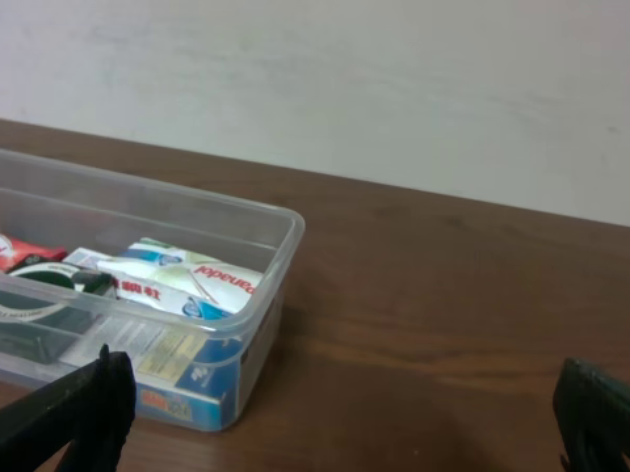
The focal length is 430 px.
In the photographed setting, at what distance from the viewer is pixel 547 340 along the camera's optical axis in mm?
363

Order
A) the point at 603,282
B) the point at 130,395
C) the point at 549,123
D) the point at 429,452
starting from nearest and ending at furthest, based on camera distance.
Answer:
the point at 130,395
the point at 429,452
the point at 603,282
the point at 549,123

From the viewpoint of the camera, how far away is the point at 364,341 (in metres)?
0.344

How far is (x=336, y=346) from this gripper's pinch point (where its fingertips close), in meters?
0.248

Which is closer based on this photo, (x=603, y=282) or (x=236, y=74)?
(x=603, y=282)

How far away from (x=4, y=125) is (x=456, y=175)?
2.201 feet

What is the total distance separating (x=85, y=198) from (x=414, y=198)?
15.71 inches

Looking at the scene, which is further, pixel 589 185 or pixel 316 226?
pixel 589 185

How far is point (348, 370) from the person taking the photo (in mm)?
317

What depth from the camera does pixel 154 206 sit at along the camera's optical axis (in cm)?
33.9

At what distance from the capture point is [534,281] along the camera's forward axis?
44.1cm

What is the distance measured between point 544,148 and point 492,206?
0.102 meters

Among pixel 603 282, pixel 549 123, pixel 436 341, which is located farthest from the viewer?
pixel 549 123

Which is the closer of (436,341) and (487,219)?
(436,341)

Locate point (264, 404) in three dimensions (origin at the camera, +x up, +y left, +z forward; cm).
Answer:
(-11.2, 3.3, 28.6)

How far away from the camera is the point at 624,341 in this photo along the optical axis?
1.207 feet

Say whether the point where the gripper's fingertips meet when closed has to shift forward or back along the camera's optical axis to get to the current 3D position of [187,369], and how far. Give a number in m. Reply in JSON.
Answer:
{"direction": "forward", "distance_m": 0.146}

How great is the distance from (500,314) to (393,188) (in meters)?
0.271

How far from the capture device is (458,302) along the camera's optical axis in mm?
399

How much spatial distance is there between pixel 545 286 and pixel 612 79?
0.274 meters

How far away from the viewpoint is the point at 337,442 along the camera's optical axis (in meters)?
0.266

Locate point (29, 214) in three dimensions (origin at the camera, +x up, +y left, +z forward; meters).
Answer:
(0.018, 0.237, 0.370)

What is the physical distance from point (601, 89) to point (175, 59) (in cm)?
54.3

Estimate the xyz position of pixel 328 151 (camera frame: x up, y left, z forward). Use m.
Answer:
(0.119, -0.021, 0.600)

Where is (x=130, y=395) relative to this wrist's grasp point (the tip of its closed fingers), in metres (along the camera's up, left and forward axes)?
(-0.001, 0.047, 0.003)

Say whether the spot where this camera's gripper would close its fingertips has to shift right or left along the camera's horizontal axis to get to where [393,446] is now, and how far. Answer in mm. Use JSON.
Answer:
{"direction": "right", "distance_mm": 43}

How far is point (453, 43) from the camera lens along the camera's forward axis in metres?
0.501
